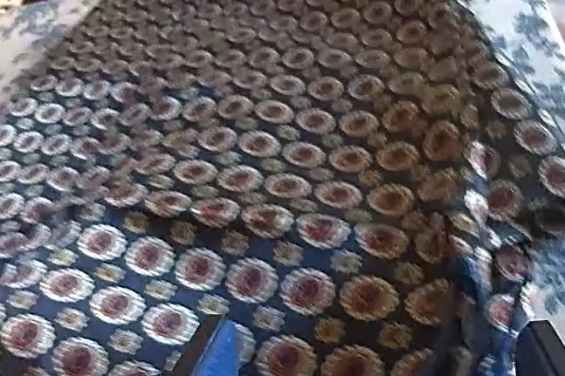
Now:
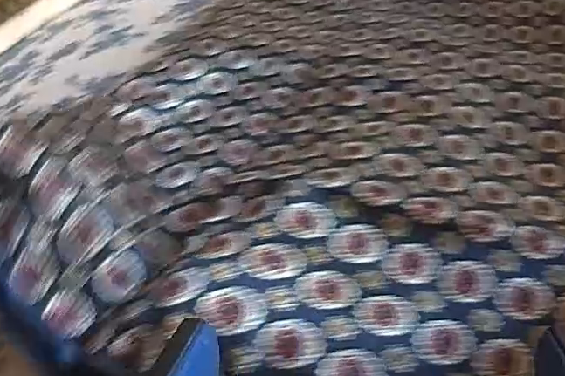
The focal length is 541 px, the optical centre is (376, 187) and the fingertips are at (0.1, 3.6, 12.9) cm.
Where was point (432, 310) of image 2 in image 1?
[217, 314]
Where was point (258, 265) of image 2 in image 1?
[58, 288]
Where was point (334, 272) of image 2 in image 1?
[125, 287]
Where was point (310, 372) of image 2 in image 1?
out of view
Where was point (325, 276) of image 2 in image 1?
[118, 291]
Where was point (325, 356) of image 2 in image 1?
[112, 369]
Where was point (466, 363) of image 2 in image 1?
[249, 364]
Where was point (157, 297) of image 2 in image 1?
out of view
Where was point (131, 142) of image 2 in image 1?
out of view
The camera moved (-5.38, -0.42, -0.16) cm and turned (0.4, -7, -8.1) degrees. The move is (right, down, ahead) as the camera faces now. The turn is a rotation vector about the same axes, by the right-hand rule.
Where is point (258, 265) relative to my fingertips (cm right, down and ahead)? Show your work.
Same point in image 1: (58, 288)
Lens distortion: too large to triangulate
Depth ≈ 17.4 cm
Right of the camera = (x − centre x) × depth / focal length = (258 − 376) × 17.4 / 541 = -3.8 cm
Down from the camera = (y − centre y) × depth / focal length = (265 − 187) × 17.4 / 541 = 2.5 cm
Offset = (right, down, depth) − fingertips = (-3.8, 2.5, 17.4) − (0.1, 3.6, 12.9) = (-3.9, -1.1, 4.5) cm
If I closed now, would that point be between the fingertips? no
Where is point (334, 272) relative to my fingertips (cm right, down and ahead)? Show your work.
Same point in image 1: (125, 287)
Lens distortion: too large to triangulate
Depth ≈ 17.7 cm
Right of the camera = (x − centre x) × depth / focal length = (334 − 376) × 17.7 / 541 = -1.4 cm
Down from the camera = (y − centre y) × depth / focal length = (272 − 187) × 17.7 / 541 = 2.8 cm
Offset = (right, down, depth) − fingertips = (-1.4, 2.8, 17.7) − (0.1, 3.6, 12.9) = (-1.5, -0.8, 4.8) cm
If I closed now, would that point be between the fingertips? no
